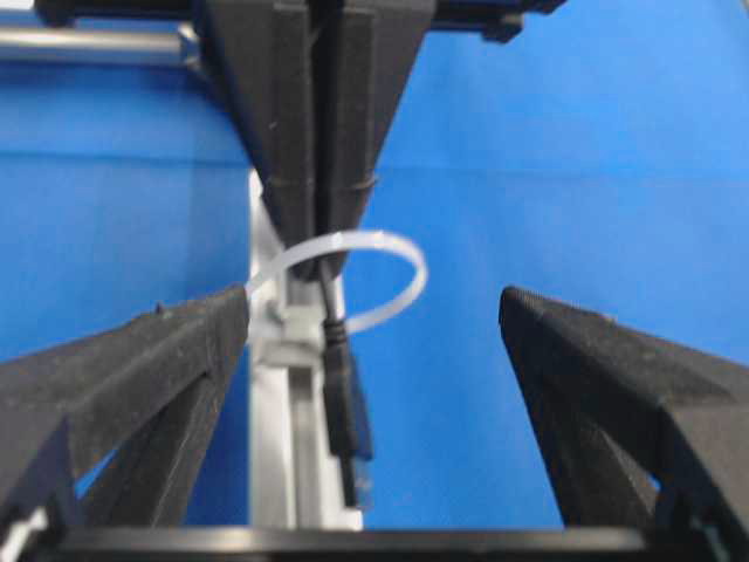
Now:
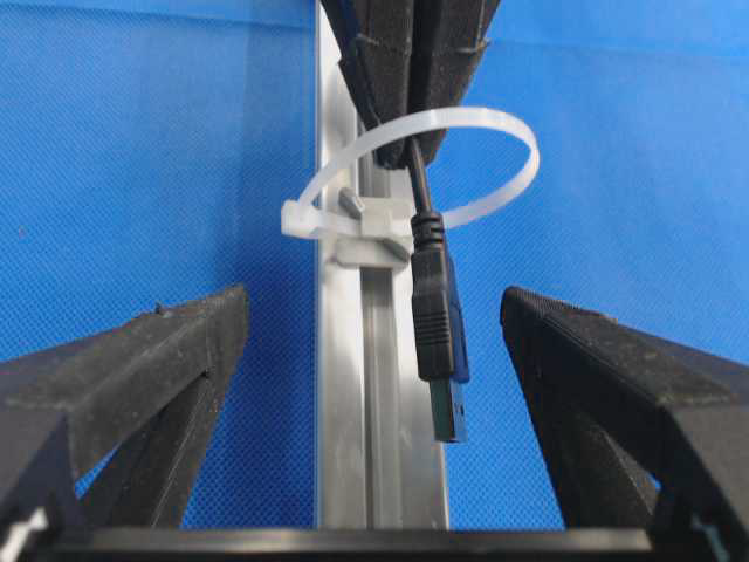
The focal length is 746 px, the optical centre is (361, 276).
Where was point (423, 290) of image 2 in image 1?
[331, 383]
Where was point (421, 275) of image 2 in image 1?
[331, 370]
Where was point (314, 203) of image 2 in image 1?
hidden
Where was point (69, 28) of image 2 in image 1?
[31, 168]
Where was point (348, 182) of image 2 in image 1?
[274, 292]
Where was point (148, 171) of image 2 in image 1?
[100, 290]
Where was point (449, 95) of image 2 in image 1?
[351, 221]
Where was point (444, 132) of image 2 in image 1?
[345, 253]
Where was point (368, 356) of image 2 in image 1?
[294, 444]
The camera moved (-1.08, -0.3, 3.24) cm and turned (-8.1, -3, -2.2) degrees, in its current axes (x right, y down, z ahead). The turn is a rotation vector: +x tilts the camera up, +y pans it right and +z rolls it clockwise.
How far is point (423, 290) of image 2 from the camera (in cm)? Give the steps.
In image 1: (331, 383)
Lens distortion: small
Without the rotation = (331, 383) rotated by (8.1, 3, 2.2) degrees = (368, 276)
Disparity in x = 368 - 423 = -55 px
Pixels from centre = 368 - 361 = 7 px
Depth = (focal length * move right - pixels from centre * move ahead) / disparity = (746 * (-1.08) - 7 * 3.24) / (-55) = (-805.68 - 22.68) / (-55) = -828.36 / (-55) = 15.1 cm
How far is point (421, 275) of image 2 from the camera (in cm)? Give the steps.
In image 1: (331, 370)
Lens distortion: small
Without the rotation = (331, 370) rotated by (8.1, 3, 2.2) degrees = (369, 264)
Disparity in x = 369 - 421 = -52 px
Pixels from centre = 369 - 361 = 8 px
Depth = (focal length * move right - pixels from centre * move ahead) / disparity = (746 * (-1.08) - 8 * 3.24) / (-52) = (-805.68 - 25.92) / (-52) = -831.6 / (-52) = 16.0 cm
